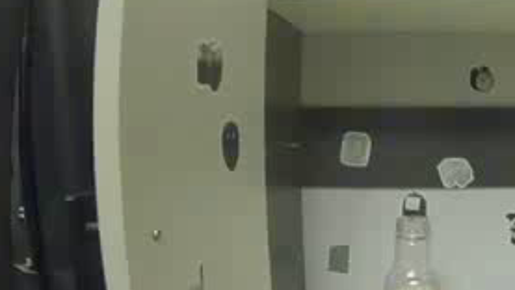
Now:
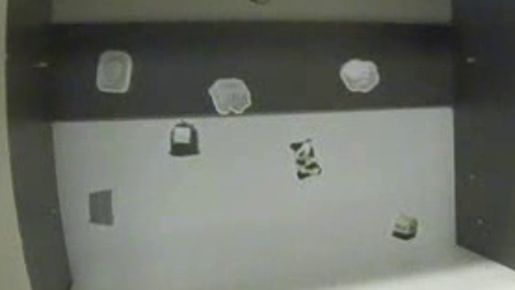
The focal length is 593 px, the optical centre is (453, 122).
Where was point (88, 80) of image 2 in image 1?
[333, 156]
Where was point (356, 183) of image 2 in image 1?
out of view
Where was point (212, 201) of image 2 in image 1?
[435, 259]
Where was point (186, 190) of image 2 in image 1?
[413, 248]
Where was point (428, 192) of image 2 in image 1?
out of view
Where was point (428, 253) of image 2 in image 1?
out of view
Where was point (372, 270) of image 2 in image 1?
out of view
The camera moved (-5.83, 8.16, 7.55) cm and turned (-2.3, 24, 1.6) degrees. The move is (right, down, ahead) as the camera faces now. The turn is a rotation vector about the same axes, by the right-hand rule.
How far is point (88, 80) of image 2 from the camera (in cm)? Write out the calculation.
Match in image 1: (333, 156)
Lens distortion: too large to triangulate
Depth by eye ≈ 55.6 cm
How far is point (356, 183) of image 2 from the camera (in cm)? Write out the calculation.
Match in image 1: out of view, so can't triangulate
Depth by eye ≈ 70.8 cm
